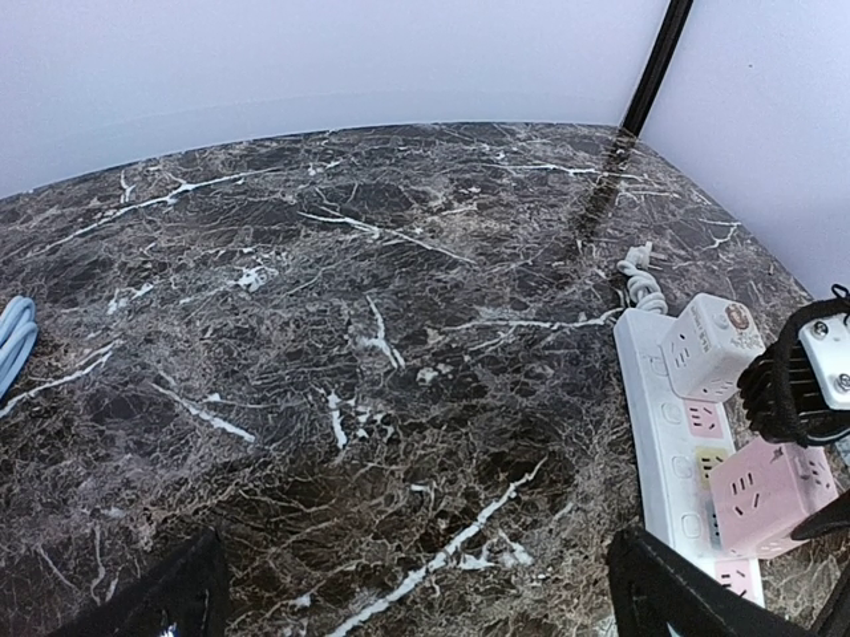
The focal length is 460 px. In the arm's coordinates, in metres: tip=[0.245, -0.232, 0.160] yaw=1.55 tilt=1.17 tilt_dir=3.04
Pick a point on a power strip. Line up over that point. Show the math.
Power strip: at (683, 437)
Spot straight below the gripper: (370, 619)
Error right in the image ≈ 0.205 m
Error up in the image ≈ 0.101 m
Image right, in the arm's axes = (cos(yaw), sin(yaw)) = (cos(1.55), sin(1.55)) = (0.021, 1.000)
Image up, in the arm's axes = (-sin(yaw), cos(yaw)) = (-1.000, 0.021)
Move = error right × image right + error up × image up = 0.205 × (0.021, 1.000) + 0.101 × (-1.000, 0.021) = (-0.097, 0.207) m
Goal = tip + move = (0.245, -0.232) + (-0.097, 0.207) = (0.148, -0.025) m
Distance to move = √((-0.097)² + 0.207²) = 0.229 m
Lined up already (within 0.02 m)? 0.229 ≥ 0.02, so no
